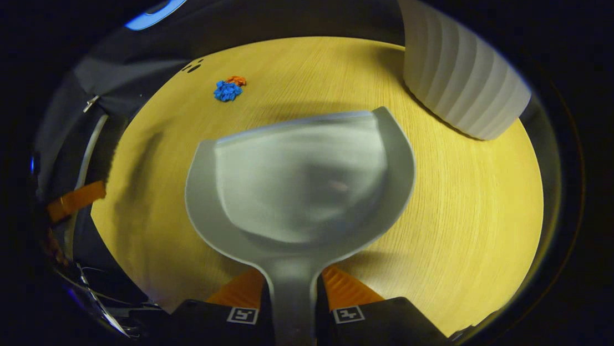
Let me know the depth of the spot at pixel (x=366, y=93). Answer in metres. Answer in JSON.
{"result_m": 0.207}

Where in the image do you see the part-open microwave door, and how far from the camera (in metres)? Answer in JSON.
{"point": null, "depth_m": null}

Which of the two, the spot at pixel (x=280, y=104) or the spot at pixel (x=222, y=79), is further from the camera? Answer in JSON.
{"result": "spot at pixel (x=222, y=79)"}

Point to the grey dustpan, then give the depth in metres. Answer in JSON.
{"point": [298, 176], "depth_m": 0.167}

